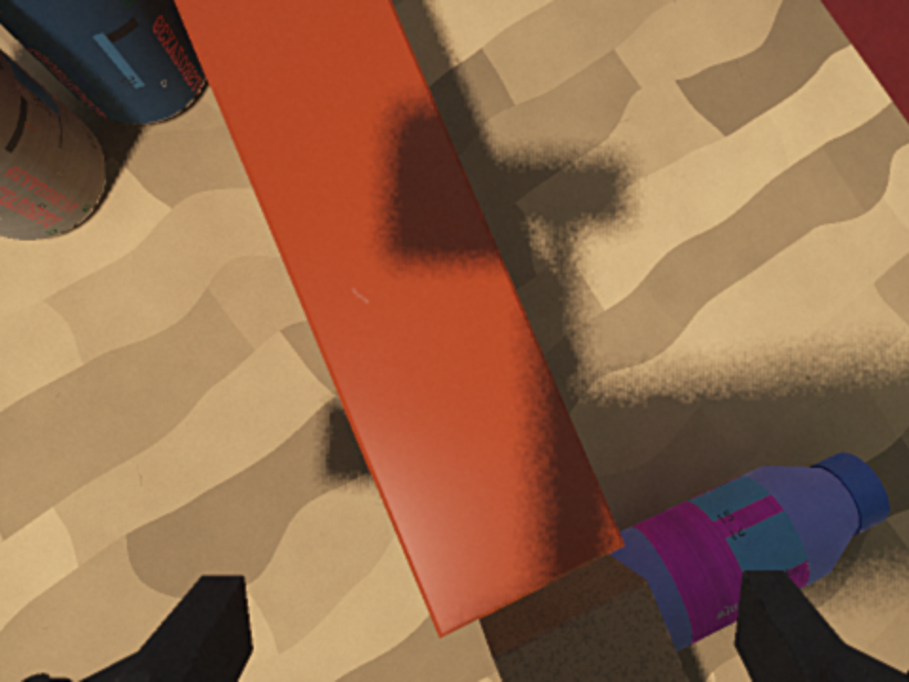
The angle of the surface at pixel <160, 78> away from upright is 0 deg.
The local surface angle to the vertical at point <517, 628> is 0 deg.
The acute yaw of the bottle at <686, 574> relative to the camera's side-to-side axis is 21 deg.
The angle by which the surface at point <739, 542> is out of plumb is 67 deg.
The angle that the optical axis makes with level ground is 83 deg.
